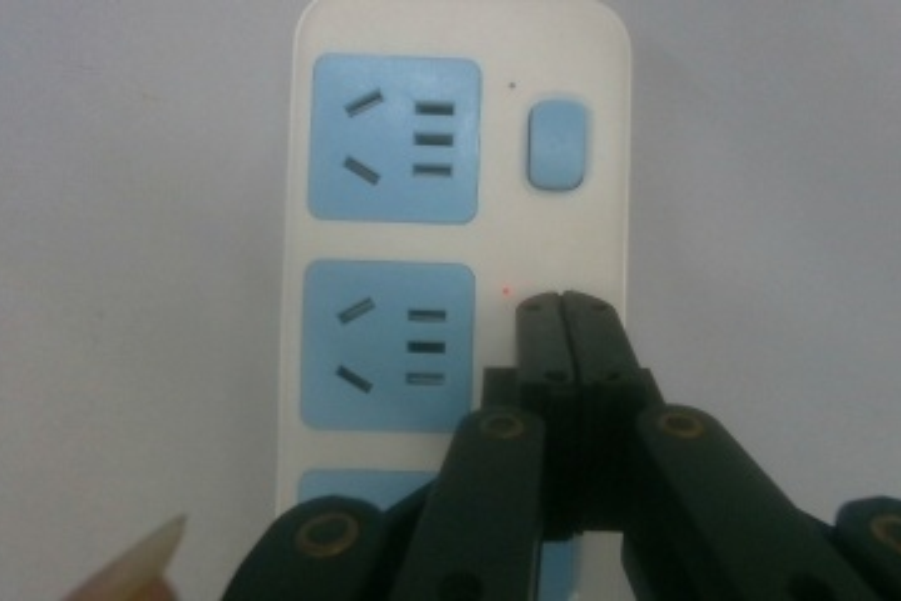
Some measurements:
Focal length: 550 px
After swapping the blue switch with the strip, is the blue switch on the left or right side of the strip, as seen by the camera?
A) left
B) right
A
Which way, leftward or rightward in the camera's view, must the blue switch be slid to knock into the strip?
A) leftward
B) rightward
A
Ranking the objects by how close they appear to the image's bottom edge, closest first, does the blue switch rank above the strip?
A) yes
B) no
B
